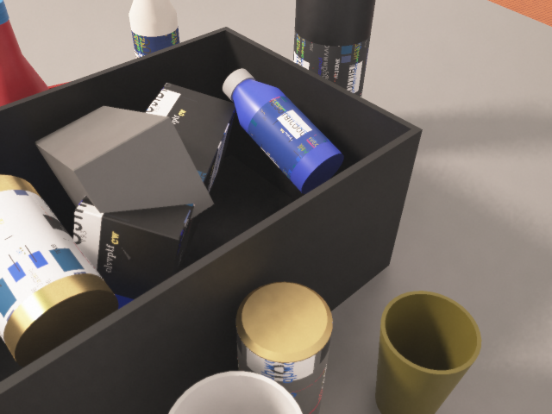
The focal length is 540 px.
What depth does the camera see the can @ (286, 339) at? Use a full sentence.
The camera's distance to the can @ (286, 339) comes out to 35.2 cm.
What depth does the camera see the cup @ (426, 344) at? Use a full sentence.
The camera's distance to the cup @ (426, 344) comes out to 43.7 cm.
What depth does the camera see the box @ (124, 162) at? Use a full sentence.
The camera's distance to the box @ (124, 162) comes out to 35.2 cm.
What depth does the camera see the bottle @ (283, 131) at? Use a full sentence.
The camera's distance to the bottle @ (283, 131) comes out to 46.3 cm.
What depth does the camera see the surface at (75, 266) at? Use a full sentence.
The camera's distance to the surface at (75, 266) comes out to 33.6 cm.
